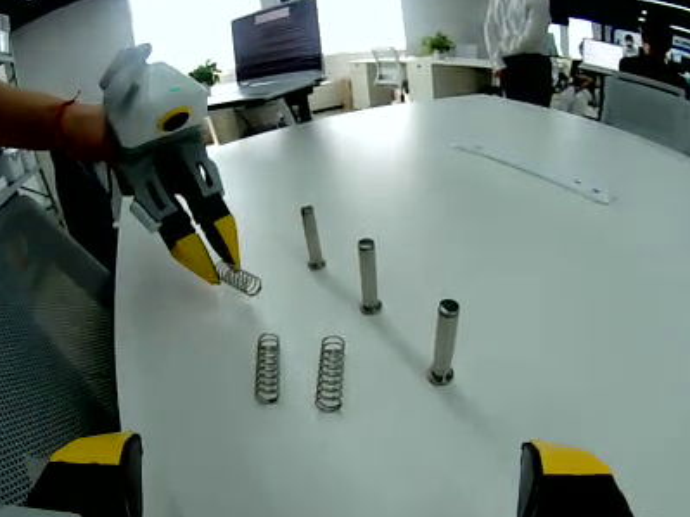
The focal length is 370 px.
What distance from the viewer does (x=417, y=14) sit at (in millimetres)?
4423

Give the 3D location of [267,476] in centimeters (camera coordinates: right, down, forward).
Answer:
(-4.1, 11.8, 17.0)

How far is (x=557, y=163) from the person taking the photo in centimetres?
52.7

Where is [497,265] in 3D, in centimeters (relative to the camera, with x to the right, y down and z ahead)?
(13.7, 0.6, 31.2)

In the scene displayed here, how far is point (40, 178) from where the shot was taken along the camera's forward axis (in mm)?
2635

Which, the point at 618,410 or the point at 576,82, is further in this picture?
the point at 576,82

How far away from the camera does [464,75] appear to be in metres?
3.62

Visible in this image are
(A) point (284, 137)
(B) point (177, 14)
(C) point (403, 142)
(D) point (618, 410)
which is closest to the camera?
(D) point (618, 410)

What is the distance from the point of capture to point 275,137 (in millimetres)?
801

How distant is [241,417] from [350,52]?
196.55 inches

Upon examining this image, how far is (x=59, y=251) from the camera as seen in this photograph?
1.024ft

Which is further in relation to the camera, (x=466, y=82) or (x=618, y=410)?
(x=466, y=82)

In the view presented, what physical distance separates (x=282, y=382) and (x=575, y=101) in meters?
4.50

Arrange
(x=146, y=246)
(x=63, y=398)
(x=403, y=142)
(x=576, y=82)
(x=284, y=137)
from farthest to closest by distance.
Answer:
(x=576, y=82) → (x=284, y=137) → (x=403, y=142) → (x=146, y=246) → (x=63, y=398)

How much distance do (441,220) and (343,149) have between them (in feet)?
1.06

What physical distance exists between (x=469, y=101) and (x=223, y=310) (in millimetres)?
1024

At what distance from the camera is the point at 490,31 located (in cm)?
170.9

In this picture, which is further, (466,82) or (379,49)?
(379,49)

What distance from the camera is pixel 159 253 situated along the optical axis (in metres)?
0.39

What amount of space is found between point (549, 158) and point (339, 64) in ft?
14.76

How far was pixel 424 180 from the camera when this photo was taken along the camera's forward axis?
0.49 m

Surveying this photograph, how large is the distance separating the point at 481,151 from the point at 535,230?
0.911ft

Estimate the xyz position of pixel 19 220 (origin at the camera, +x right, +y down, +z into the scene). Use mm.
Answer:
(-332, -43, 266)
